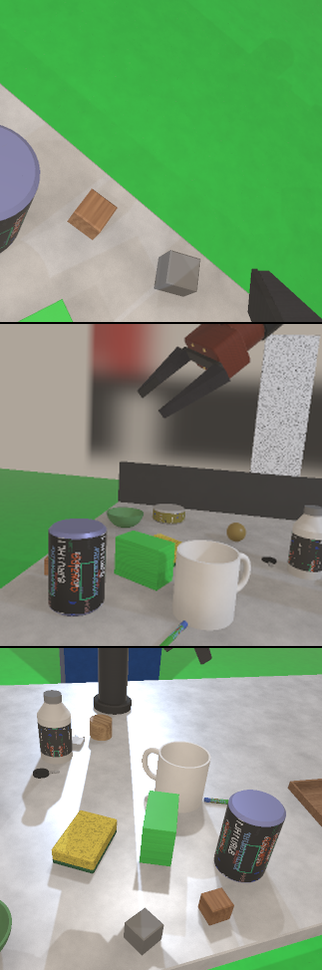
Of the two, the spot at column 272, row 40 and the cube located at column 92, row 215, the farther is the spot at column 272, row 40.
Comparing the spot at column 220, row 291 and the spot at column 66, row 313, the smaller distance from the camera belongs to the spot at column 66, row 313.
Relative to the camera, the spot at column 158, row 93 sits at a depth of 141 cm.
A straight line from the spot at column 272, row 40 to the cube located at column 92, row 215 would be 153 cm long.
